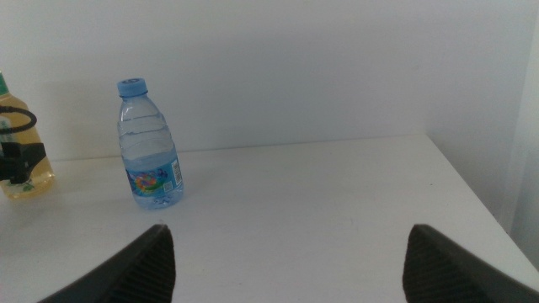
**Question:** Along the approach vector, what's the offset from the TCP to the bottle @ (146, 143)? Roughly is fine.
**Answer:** Close to 34 cm.

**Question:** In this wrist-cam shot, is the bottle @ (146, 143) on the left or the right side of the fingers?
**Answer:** Looks like left.

